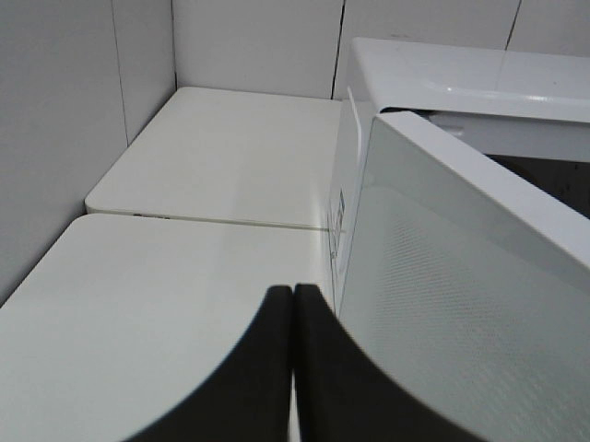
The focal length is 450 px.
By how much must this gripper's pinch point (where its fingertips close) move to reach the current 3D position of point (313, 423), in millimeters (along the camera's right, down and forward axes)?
(3, 0, -56)

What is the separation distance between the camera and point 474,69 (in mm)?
405

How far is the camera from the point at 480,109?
32.3cm

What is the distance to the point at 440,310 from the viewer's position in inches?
10.26

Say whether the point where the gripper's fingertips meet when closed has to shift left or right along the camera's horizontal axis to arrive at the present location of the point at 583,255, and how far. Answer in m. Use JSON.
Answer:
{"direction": "right", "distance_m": 0.109}

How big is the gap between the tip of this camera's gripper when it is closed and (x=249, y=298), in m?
0.386

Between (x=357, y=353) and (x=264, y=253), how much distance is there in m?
0.484

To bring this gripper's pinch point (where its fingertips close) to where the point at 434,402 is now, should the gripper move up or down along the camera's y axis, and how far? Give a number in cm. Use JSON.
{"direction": "down", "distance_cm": 9.1}

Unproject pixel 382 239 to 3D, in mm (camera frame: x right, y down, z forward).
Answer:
(62, 27, 315)

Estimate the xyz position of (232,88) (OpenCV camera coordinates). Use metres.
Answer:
(-0.137, -0.255, 1.034)

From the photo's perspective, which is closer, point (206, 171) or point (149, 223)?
point (149, 223)

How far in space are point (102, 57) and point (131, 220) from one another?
0.811 feet

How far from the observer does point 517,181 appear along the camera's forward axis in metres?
0.225

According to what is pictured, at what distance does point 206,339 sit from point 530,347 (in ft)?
1.042

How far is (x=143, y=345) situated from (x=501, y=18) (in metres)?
0.883

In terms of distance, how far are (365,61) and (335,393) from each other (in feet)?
1.279

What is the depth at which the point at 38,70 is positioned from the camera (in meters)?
0.510

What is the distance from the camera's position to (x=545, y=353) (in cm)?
19.2

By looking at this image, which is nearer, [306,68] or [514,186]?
[514,186]

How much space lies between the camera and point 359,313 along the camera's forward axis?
1.194 ft

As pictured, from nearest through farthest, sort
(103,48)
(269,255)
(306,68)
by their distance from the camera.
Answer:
1. (269,255)
2. (103,48)
3. (306,68)

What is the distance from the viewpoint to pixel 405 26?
3.044 feet

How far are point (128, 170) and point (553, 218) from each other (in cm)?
65.0

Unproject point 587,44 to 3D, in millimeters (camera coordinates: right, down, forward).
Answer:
(591, -314, 921)

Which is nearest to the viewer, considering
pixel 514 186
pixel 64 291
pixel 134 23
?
pixel 514 186

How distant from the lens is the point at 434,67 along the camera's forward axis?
405 millimetres

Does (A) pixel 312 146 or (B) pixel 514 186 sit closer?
(B) pixel 514 186
